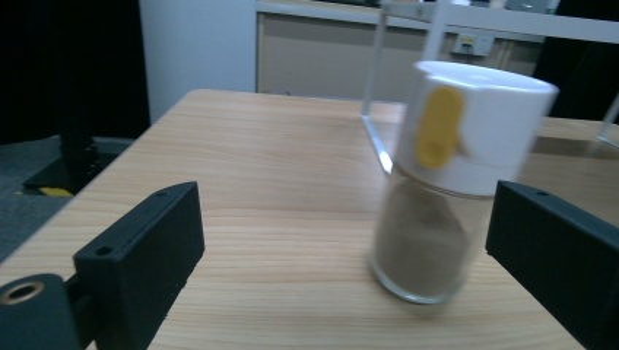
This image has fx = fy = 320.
What depth does the camera see the point at 177,34 at? [cm]
Answer: ~135.0 centimeters
Is the point at 300,229 in front of the point at 403,44, as seen from the camera?
Answer: yes
need distance the point at 300,229 to the point at 535,63
[cm]
Answer: ~175.3 centimeters
Check if the point at 66,191 is closer to camera than the point at 514,312.
Answer: no
I need the actual distance from the point at 177,34 to the point at 66,191, not the on-screen one. [cm]
Answer: ~77.1 centimeters
Determine the additional camera distance of the point at 535,63 over the point at 108,204. [cm]
Answer: ~127.7 centimeters
how far between the point at 108,204 and the point at 514,312
[cm]
Answer: ~24.4 centimeters
